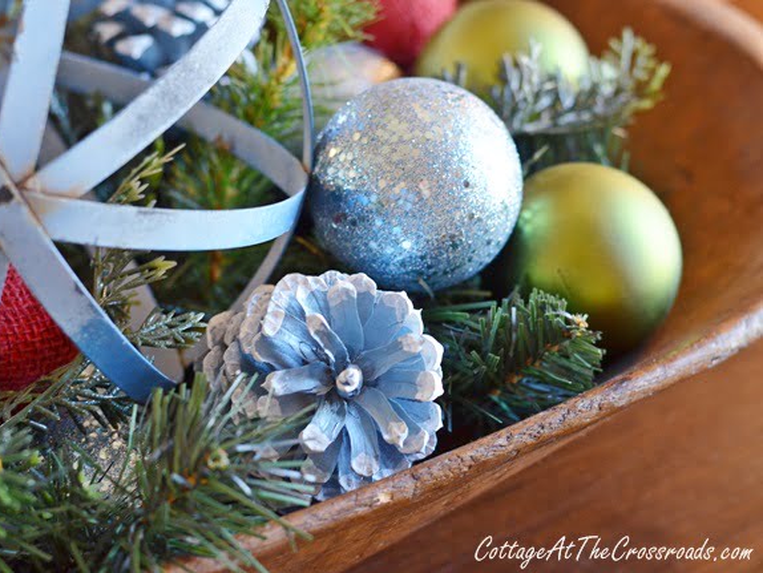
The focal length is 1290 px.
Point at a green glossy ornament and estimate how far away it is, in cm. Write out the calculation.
Pixel: (598, 249)
Opposite edges: (532, 177), (662, 321)
Apparent span = sqrt((662 - 532)^2 + (321 - 177)^2) = 194 px
Physical span: about 6.6 cm
Distance from the camera = focal length * physical span / apparent span = 1290 * 6.6 / 194 = 43.9 cm
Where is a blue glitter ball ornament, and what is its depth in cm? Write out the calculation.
Pixel: (416, 185)
Opposite edges: (352, 267), (480, 100)
Apparent span = sqrt((480 - 352)^2 + (267 - 100)^2) = 210 px
Physical span: about 6.6 cm
Distance from the camera = focal length * physical span / apparent span = 1290 * 6.6 / 210 = 40.5 cm
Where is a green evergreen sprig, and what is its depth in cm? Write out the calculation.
Pixel: (513, 356)
Opposite edges: (444, 358), (604, 354)
Apparent span = sqrt((604 - 444)^2 + (358 - 354)^2) = 160 px
Physical span: about 5.1 cm
Distance from the camera = focal length * physical span / apparent span = 1290 * 5.1 / 160 = 41.1 cm
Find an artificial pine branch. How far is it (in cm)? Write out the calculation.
Pixel: (577, 103)
Opposite edges: (505, 121), (667, 76)
Apparent span = sqrt((667 - 505)^2 + (121 - 76)^2) = 168 px
Physical span: about 6.6 cm
Distance from the camera = focal length * physical span / apparent span = 1290 * 6.6 / 168 = 50.7 cm
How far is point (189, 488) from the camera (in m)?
0.34
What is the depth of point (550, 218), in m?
0.44
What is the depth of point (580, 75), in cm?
51.4
